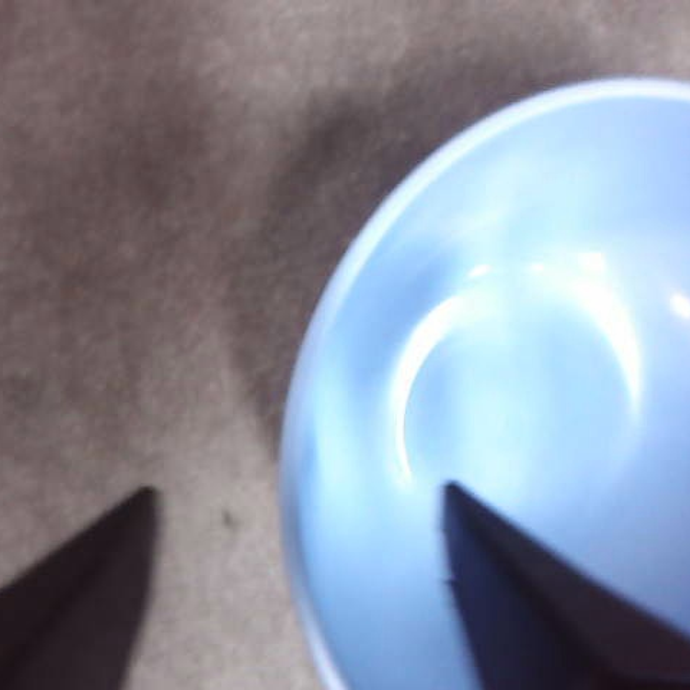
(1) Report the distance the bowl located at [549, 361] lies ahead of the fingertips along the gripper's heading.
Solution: approximately 0.044m
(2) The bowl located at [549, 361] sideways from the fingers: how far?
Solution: right 0.060m
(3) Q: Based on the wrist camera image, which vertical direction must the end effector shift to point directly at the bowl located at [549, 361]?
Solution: up
